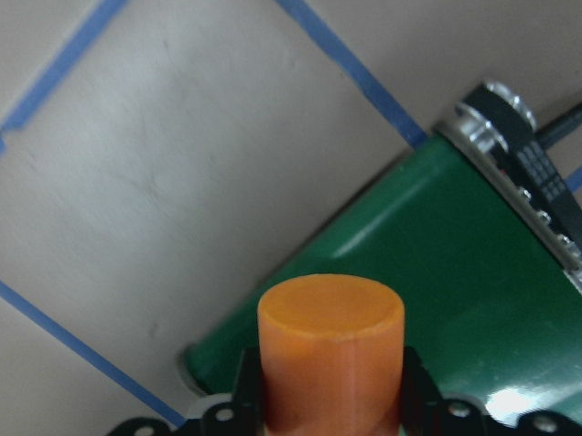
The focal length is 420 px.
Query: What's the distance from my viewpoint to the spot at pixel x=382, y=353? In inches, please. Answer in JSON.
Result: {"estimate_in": 5.0}
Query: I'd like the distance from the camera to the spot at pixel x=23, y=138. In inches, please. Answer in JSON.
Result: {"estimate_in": 8.9}
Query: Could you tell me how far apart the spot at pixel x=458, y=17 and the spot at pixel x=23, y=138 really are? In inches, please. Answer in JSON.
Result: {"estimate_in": 9.1}
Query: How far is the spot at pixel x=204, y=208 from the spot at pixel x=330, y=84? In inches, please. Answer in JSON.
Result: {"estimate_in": 3.8}
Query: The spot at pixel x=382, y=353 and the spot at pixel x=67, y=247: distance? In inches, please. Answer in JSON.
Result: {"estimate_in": 7.9}
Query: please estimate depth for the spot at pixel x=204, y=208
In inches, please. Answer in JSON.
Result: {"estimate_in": 9.4}
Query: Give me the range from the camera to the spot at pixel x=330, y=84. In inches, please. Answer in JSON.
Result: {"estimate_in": 8.4}
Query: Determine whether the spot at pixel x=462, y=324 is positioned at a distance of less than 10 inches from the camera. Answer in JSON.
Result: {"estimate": true}
